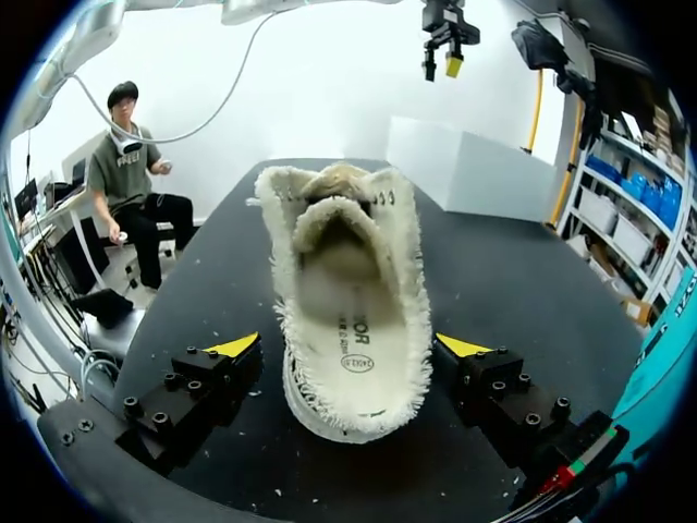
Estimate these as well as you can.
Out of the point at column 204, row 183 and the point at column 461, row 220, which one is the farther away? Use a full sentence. Of the point at column 204, row 183 and the point at column 461, row 220, the one sitting further away is the point at column 204, row 183.
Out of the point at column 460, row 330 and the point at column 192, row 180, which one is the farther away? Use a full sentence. Of the point at column 460, row 330 and the point at column 192, row 180, the one sitting further away is the point at column 192, row 180.
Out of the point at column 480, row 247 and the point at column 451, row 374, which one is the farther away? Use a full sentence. Of the point at column 480, row 247 and the point at column 451, row 374, the one sitting further away is the point at column 480, row 247.
